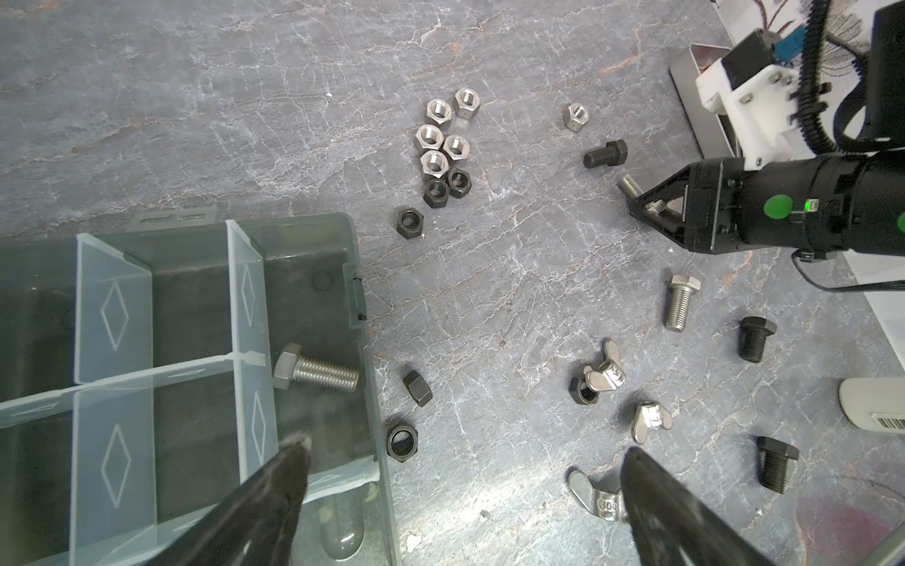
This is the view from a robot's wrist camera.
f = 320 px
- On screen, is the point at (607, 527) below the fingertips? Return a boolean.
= true
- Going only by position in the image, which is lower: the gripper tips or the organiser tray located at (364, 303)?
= the gripper tips
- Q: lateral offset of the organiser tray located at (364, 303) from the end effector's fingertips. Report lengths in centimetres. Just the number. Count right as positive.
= -6.1
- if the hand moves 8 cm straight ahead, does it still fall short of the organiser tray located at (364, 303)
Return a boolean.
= true
